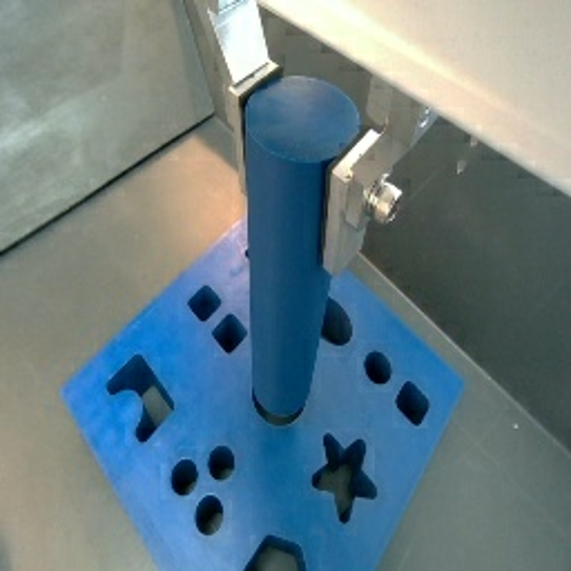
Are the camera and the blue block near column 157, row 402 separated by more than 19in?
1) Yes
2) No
2

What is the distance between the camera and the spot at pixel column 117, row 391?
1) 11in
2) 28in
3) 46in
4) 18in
1

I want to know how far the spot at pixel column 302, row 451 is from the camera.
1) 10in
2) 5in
1

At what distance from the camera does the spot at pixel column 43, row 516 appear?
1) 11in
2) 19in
1

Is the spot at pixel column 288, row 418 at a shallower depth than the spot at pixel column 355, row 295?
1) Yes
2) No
1

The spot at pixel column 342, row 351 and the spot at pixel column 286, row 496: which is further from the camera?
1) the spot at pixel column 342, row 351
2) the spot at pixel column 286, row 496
1

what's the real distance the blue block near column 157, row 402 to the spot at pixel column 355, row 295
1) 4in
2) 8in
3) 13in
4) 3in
2

